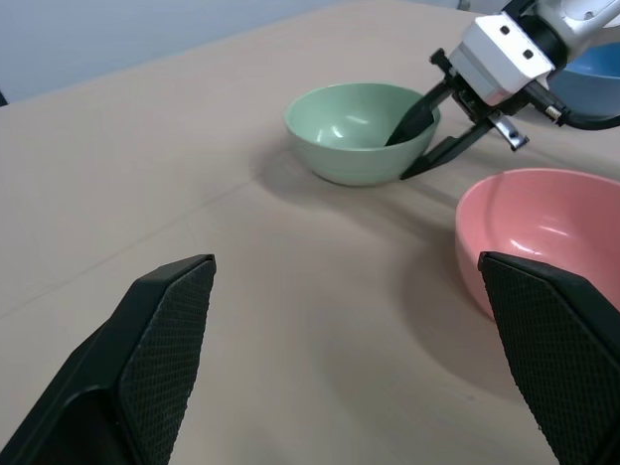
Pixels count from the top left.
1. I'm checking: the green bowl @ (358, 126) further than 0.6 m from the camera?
No
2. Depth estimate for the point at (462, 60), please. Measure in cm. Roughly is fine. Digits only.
25
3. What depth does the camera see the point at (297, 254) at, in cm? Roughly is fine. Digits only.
29
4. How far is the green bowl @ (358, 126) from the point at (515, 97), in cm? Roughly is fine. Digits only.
18
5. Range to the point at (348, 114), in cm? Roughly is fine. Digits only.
40
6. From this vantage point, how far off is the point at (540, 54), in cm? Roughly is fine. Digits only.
23
